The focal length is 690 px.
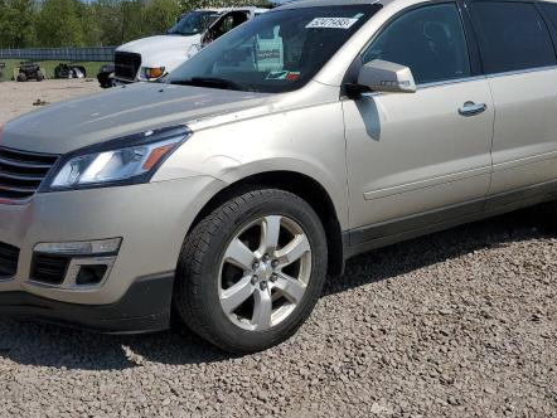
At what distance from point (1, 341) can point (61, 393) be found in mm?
689

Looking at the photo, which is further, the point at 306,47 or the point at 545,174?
the point at 545,174

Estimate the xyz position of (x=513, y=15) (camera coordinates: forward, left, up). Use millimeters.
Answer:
(4364, -1514, 1246)

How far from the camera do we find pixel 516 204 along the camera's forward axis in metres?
4.41

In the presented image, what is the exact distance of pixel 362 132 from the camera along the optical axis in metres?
3.51

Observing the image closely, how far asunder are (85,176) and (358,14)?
1790 millimetres

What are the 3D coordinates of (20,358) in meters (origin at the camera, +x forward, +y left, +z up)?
(3.36, 1.24, -0.72)

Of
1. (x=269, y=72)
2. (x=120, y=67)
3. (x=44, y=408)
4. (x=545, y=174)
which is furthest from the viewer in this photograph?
(x=120, y=67)

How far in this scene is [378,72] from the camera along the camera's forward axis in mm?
3360

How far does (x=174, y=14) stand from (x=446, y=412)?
59905 mm

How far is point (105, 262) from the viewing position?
2.91 m

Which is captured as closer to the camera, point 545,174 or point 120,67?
point 545,174

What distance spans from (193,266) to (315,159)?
0.81 metres

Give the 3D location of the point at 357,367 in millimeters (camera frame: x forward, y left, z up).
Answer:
(3213, -369, -741)

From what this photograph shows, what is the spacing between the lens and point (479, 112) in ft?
13.0

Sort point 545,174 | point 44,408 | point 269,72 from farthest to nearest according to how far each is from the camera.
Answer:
point 545,174 → point 269,72 → point 44,408

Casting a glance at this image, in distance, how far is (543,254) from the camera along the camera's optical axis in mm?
4661

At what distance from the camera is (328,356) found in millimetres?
3323

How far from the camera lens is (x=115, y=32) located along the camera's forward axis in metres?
73.0

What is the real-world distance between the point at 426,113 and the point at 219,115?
1.23 meters

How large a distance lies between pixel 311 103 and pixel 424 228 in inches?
42.9

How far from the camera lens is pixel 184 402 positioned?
2.94 meters

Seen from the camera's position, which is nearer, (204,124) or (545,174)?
(204,124)
